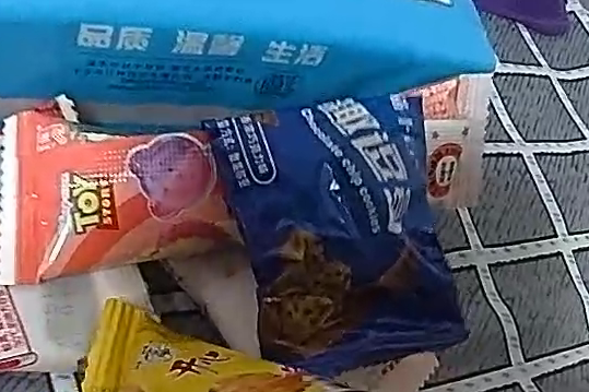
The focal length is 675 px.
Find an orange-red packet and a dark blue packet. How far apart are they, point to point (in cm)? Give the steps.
Orange-red packet: pixel (105, 200), depth ≈ 13.6 cm
Dark blue packet: pixel (336, 234), depth ≈ 13.5 cm
Gap in the image plane ≈ 4.8 cm
Depth gap = 13.6 − 13.5 = 0.1 cm
Total distance = √(gap in the image plane² + depth gap²) = √(4.8² + 0.1²) = 4.8 cm
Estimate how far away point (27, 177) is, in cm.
13.8
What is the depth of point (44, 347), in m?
0.132
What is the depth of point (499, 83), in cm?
24.4
